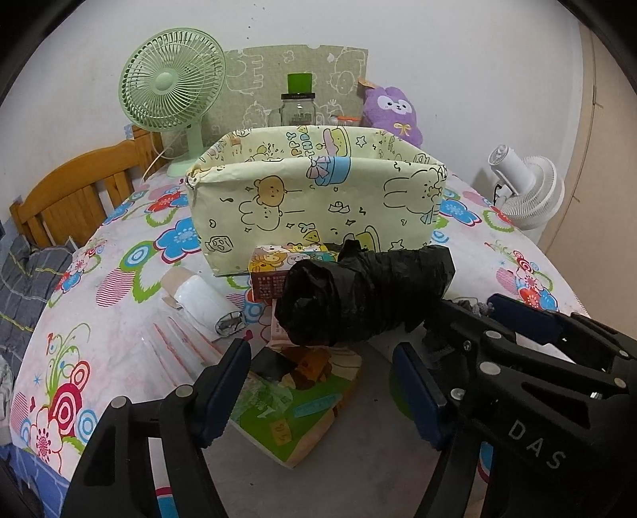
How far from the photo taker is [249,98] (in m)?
0.485

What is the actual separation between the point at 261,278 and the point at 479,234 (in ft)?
0.939

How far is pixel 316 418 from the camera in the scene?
105mm

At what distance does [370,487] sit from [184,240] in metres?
0.289

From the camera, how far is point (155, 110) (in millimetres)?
285

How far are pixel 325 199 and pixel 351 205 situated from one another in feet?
0.068

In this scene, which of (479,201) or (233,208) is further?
(479,201)

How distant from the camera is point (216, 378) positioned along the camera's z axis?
3.15 inches

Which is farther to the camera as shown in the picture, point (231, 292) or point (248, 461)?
point (231, 292)

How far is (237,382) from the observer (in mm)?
91

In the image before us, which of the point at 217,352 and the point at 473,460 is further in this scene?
the point at 217,352

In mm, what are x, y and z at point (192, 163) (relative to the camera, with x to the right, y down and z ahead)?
(-273, -242, 426)

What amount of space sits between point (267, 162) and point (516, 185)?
78.4cm

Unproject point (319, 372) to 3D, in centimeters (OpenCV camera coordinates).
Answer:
(-0.1, 5.0, 12.5)

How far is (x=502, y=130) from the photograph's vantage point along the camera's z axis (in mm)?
578

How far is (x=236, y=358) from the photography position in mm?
95

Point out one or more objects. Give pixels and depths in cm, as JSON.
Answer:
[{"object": "yellow cartoon-print fabric box", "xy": [319, 199], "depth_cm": 16.7}, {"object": "black crumpled bag roll", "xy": [366, 295], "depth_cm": 10.8}]

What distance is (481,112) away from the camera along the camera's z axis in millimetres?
537
